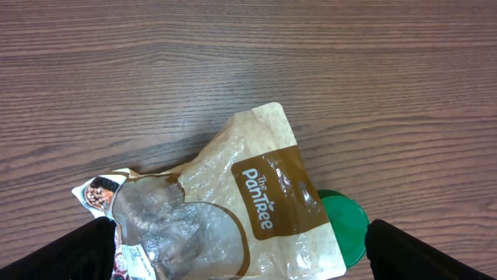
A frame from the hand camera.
The lateral move that lines the hand up with the green-lidded jar is 8.4 cm right.
The range from the camera to the green-lidded jar is 21.0 cm.
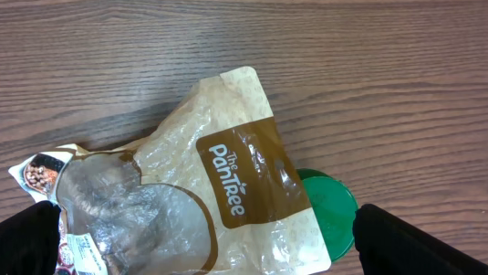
The lateral move that lines the hand up with the green-lidded jar is 8.4 cm right.
The range from the camera to the green-lidded jar is 21.0 cm.
